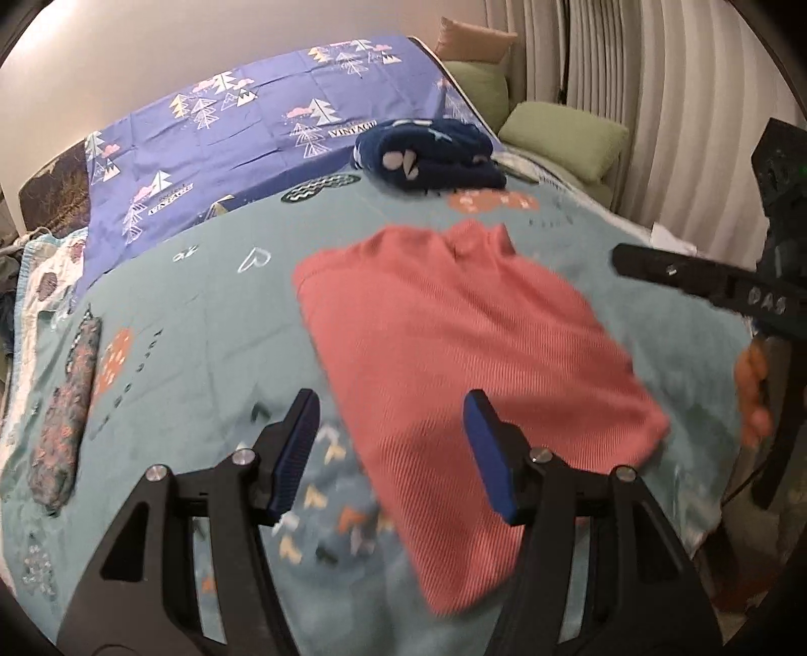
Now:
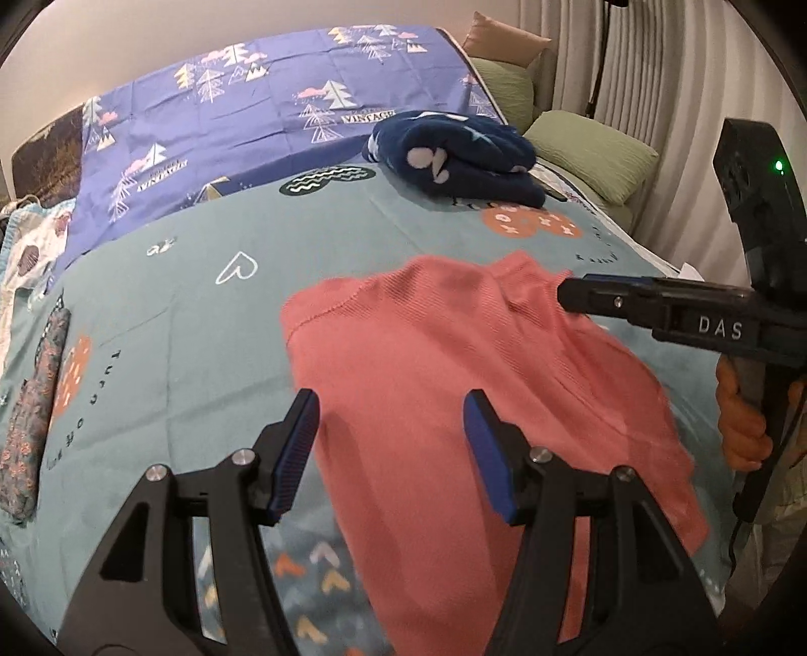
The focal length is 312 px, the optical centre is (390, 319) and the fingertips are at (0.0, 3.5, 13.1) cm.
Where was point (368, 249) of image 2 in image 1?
[359, 235]
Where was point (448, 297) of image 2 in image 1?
[413, 255]
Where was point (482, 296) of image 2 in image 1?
[435, 251]
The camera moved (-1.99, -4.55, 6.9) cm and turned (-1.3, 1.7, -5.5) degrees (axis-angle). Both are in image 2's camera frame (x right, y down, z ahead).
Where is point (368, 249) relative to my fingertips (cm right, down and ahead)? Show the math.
Same point in image 1: (359, 235)
Lens distortion: too large to triangulate
Depth by eye ≈ 27.4 cm
Right of the camera ≈ -1.9 cm
Down from the camera ≈ -6.3 cm
Offset = (right, down, depth) - fingertips = (-1.9, -6.3, 27.4) - (0.0, 3.5, 13.1) = (-1.9, -9.8, 14.3) cm
Between the fingers? no
